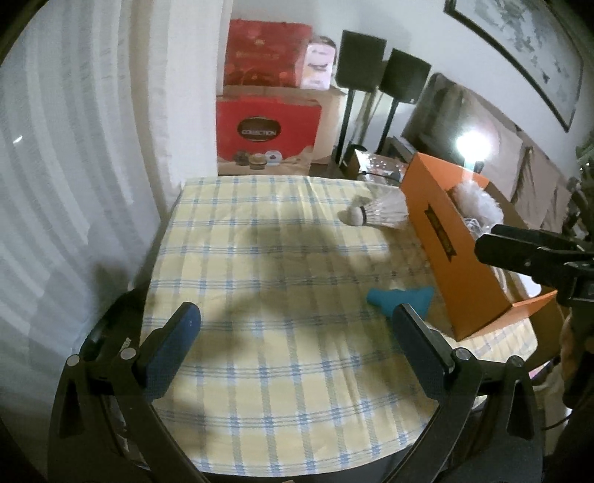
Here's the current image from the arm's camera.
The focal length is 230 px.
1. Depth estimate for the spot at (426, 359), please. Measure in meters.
~0.069 meters
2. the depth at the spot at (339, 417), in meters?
~0.152 meters
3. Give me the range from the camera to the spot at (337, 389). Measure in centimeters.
~17.0 centimeters
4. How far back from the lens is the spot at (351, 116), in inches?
~38.6 inches
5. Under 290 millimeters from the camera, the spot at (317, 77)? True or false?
False
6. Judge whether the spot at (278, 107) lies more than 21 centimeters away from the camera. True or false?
True
